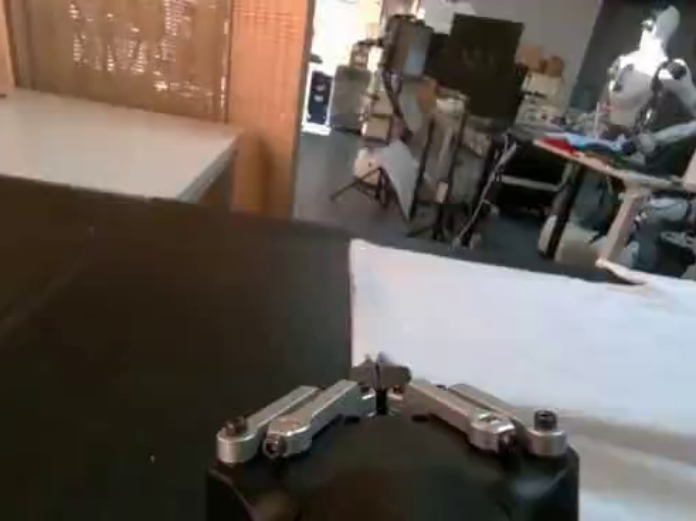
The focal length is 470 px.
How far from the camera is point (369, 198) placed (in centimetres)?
362.3

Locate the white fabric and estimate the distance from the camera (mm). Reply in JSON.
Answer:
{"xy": [584, 354], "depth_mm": 413}

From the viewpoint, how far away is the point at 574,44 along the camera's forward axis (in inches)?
266.16

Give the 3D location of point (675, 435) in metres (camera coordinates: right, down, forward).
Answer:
(0.233, 0.125, 0.327)

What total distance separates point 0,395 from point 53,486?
76 mm

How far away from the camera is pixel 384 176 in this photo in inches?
137.33

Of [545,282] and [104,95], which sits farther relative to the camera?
[104,95]

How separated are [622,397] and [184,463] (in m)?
0.324

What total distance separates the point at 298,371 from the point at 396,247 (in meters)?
0.282

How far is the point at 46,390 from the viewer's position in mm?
271

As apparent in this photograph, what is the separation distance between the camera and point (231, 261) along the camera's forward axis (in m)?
0.458

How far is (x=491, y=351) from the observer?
391 millimetres

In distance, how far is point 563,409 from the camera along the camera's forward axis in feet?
1.098

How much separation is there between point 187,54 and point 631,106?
8.480ft

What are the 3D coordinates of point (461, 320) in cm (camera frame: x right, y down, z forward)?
(10.5, 5.6, 43.2)

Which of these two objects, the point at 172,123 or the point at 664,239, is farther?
the point at 664,239

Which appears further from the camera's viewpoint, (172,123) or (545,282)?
(172,123)

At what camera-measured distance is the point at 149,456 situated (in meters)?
0.243
